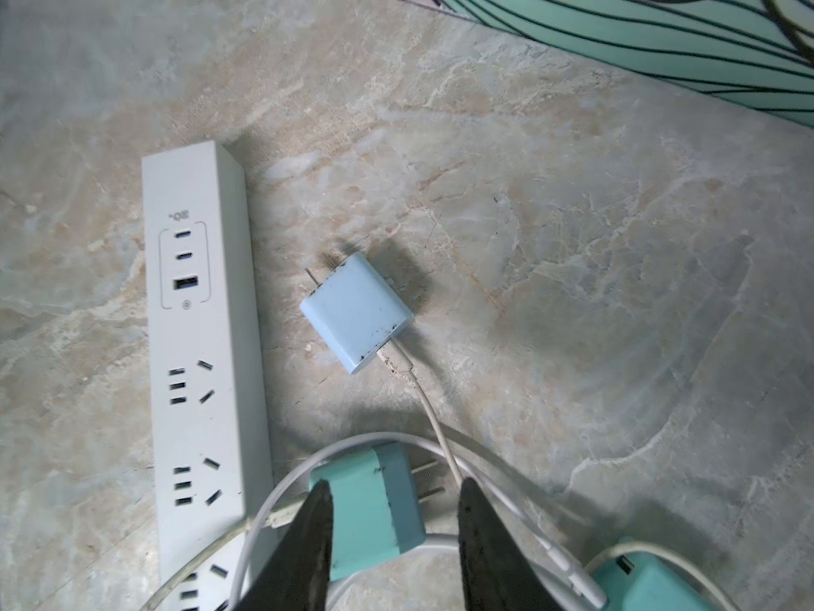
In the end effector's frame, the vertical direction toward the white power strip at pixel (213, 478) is down.
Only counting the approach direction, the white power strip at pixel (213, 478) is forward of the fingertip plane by 2 inches.
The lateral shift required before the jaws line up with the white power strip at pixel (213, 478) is 3 inches left.
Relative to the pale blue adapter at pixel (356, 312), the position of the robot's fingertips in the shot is lower.
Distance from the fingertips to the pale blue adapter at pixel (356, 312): 4 inches.
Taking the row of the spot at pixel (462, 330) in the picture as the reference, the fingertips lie below it.
